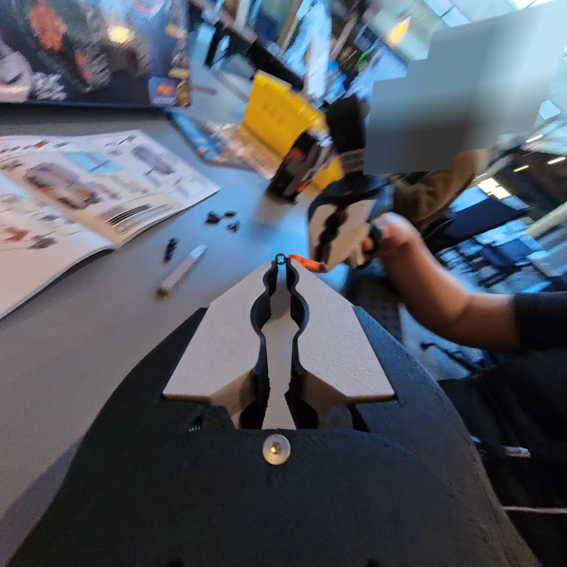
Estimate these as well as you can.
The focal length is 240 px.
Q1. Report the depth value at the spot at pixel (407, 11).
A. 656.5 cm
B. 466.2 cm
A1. B.

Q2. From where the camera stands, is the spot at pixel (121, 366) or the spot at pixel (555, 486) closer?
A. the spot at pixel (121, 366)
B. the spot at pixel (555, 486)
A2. A.

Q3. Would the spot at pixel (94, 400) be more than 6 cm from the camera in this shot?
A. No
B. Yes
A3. B.

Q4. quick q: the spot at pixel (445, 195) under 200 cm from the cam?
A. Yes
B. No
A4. A.

